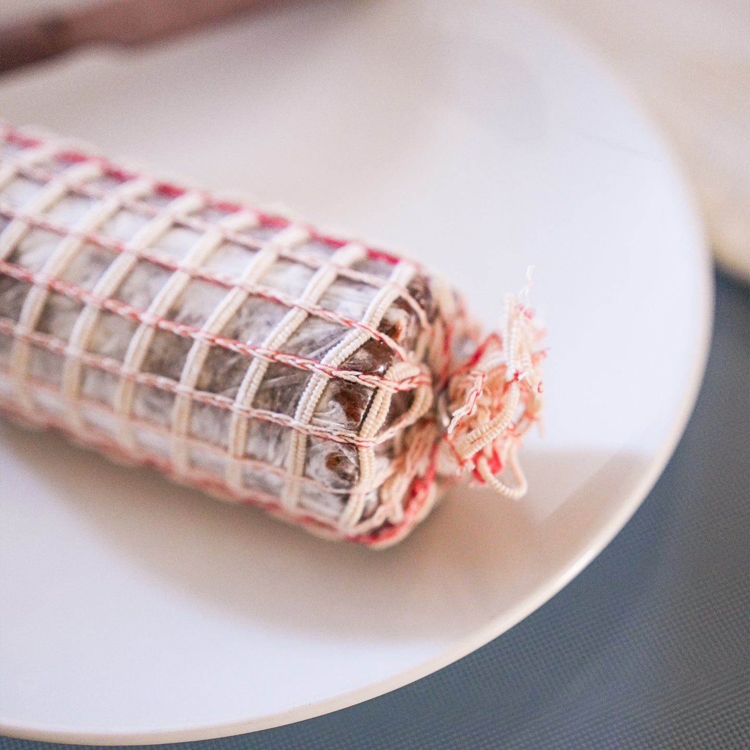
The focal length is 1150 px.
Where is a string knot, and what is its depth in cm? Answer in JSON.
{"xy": [492, 404], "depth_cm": 22.6}
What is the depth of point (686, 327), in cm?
25.8
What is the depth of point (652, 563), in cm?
25.4
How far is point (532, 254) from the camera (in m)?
0.294
